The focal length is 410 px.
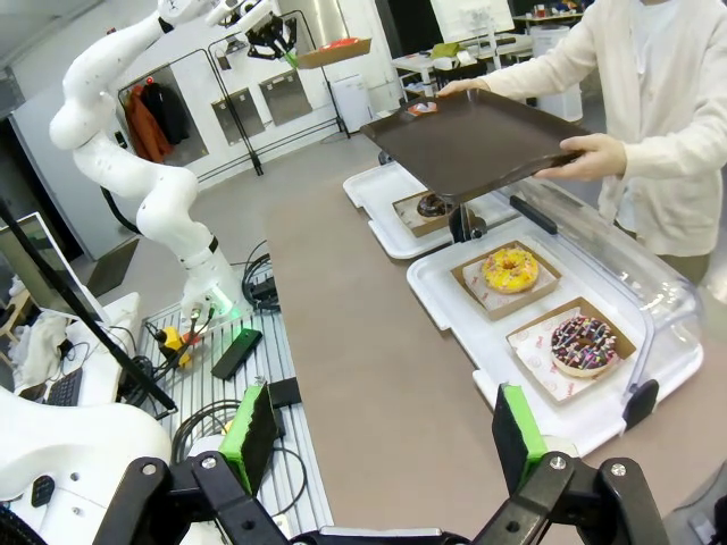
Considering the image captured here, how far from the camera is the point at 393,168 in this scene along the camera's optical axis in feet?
3.703

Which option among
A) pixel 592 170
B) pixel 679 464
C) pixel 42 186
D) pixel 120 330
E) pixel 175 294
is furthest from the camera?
pixel 42 186

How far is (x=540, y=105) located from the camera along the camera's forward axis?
10.604 feet

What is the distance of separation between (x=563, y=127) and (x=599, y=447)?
0.476 metres

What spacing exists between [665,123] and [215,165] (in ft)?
14.278

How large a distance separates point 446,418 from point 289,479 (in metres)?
0.332

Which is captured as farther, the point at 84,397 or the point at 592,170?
the point at 84,397

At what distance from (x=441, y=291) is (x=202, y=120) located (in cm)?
405.4

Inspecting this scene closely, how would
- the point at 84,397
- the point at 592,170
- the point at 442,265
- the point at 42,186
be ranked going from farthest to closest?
1. the point at 42,186
2. the point at 84,397
3. the point at 442,265
4. the point at 592,170

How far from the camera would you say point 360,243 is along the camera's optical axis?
911 millimetres

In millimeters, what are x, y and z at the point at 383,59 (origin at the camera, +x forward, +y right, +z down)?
(3974, 199, -2394)

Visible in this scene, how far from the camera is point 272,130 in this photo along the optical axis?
417.1 centimetres

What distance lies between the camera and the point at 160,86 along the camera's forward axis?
11.573ft

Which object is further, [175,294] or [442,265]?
[175,294]

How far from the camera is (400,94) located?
421.1cm

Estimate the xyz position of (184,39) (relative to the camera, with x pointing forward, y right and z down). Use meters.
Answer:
(3.307, -1.792, -2.418)

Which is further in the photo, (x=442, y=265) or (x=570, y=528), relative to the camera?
(x=442, y=265)

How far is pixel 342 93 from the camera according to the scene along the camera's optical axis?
156.85 inches

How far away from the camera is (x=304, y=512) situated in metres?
0.612

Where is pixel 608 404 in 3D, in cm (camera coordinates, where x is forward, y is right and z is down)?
(43.9, 30.7, 15.5)

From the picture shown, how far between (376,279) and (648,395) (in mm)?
530

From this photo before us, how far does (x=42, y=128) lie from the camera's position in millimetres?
3214

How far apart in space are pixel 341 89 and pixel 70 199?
326.0cm
